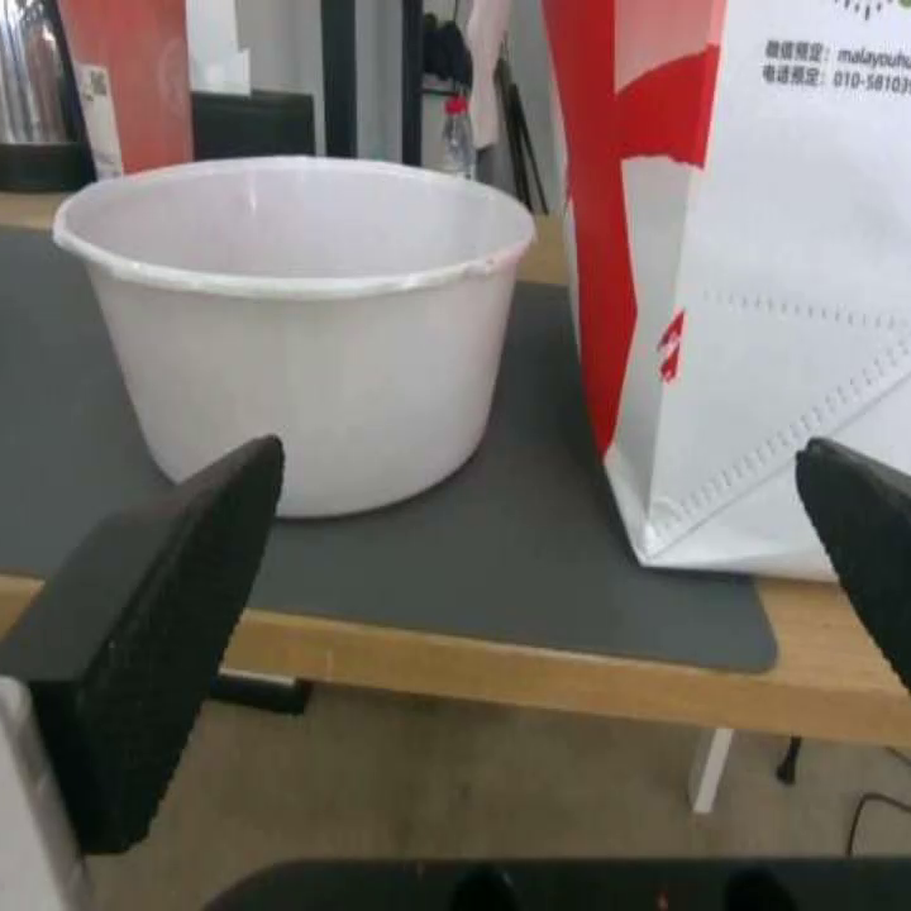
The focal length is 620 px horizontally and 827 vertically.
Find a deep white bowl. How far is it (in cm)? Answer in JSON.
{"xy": [297, 315], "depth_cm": 26.4}
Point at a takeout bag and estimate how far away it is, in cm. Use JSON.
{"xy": [840, 281], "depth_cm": 27.1}
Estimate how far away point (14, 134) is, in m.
0.71
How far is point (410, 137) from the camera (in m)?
1.42
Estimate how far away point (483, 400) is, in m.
0.36
